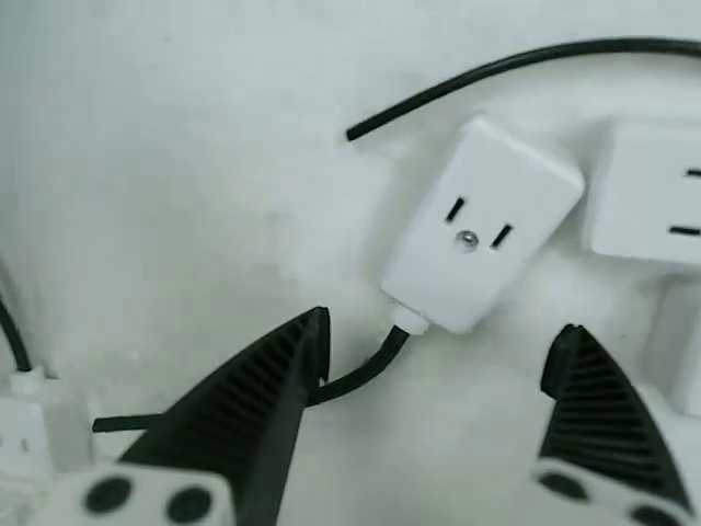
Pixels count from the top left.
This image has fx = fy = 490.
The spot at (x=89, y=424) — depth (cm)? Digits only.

21.1

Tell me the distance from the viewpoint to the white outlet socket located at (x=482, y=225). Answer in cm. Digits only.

12.8

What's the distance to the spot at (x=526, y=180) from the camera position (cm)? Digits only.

12.1

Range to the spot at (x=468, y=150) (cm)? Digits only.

12.3

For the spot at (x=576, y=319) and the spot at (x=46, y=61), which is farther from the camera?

spot at (x=46, y=61)

